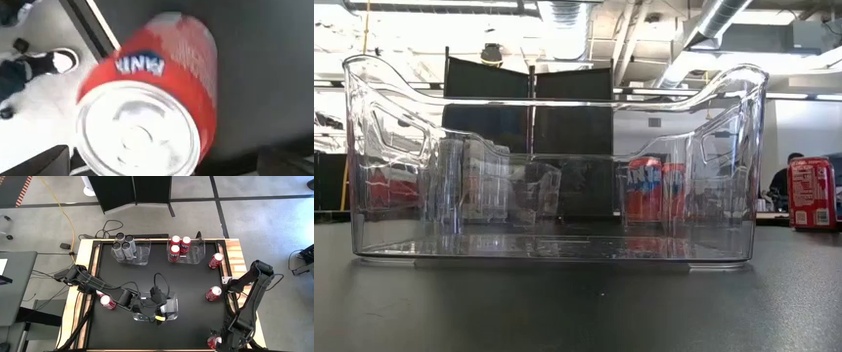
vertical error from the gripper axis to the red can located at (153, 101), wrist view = Up: 1 inch.
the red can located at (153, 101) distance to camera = 4 inches.
